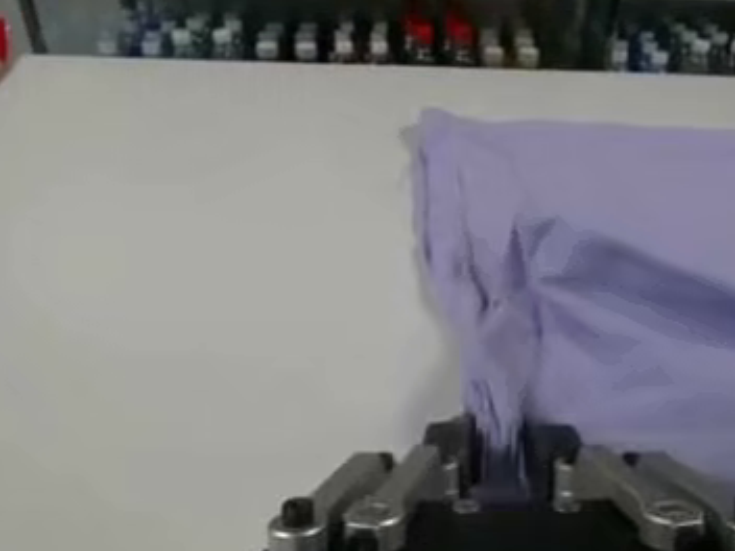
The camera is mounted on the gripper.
Pixel 270,343 lies at roughly 29 cm from the camera.
The distance from the camera to pixel 259,238 is 35 cm.
Weighing pixel 97,545 against pixel 675,349 for camera distance, the nearer is pixel 97,545.
Pixel 145,278 sits 33 cm from the camera.
In camera coordinates, pixel 32,481 has a depth of 24 cm.
A string stretched from pixel 32,481 to pixel 145,278 would measure 11 cm.
